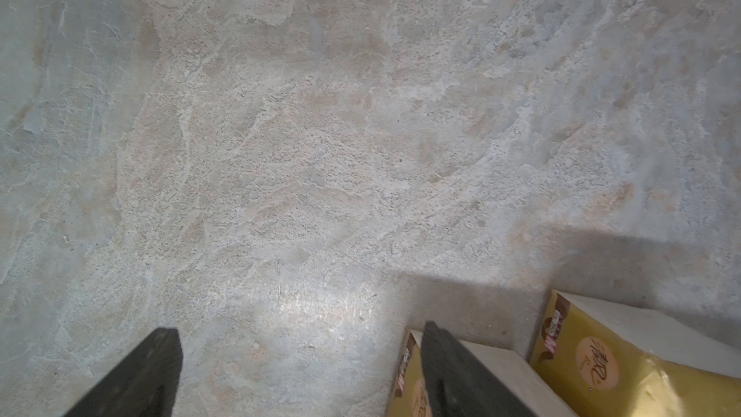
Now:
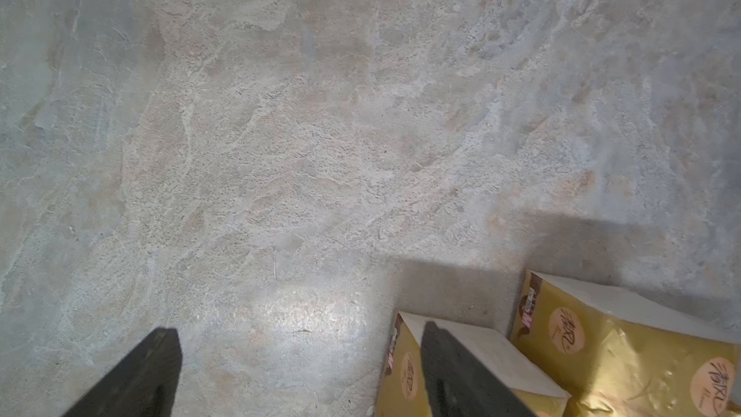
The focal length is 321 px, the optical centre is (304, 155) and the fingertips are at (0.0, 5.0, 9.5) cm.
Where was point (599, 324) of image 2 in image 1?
[637, 362]
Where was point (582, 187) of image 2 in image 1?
[619, 202]
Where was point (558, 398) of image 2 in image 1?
out of view
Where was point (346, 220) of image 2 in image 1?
[356, 233]
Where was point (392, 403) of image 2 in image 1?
out of view
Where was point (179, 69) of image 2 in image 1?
[175, 69]
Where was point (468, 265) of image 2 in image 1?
[488, 283]
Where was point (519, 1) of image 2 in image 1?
out of view
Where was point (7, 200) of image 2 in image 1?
out of view
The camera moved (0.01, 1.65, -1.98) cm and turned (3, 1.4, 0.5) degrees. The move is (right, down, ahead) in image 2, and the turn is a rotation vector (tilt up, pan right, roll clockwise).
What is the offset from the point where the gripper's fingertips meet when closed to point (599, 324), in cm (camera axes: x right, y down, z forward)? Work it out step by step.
Match in image 1: (637, 362)
Lens distortion: small
With the camera's turn undone = (637, 362) rotated by (-3, -1.4, -0.5) degrees = (634, 378)
Shift in y = 378 - 324 = 54 px
Pixels from centre = 378 - 155 = 223 px
Depth = (focal length · move down - pixels from centre · move ahead) / shift = (321 · 1.65 - 223 · (-1.98)) / 54 = (529.65 - (-441.54)) / 54 = 971.19 / 54 = 18.0 cm
Right of the camera ≈ 16.7 cm
Down from the camera ≈ 8.8 cm
Offset = (right, down, depth) - fingertips = (16.7, 8.8, 18.0) - (0.0, 5.0, 9.5) = (16.7, 3.8, 8.5) cm
Would the fingertips close on that exact spot? no
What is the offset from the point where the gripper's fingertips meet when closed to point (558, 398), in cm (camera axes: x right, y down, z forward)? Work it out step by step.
Match in image 1: out of view, so can't triangulate
Depth by eye ≈ 18.0 cm
Right of the camera ≈ 14.4 cm
Down from the camera ≈ 12.7 cm
Offset = (right, down, depth) - fingertips = (14.4, 12.7, 18.0) - (0.0, 5.0, 9.5) = (14.4, 7.7, 8.5) cm
Would the fingertips close on that exact spot? no
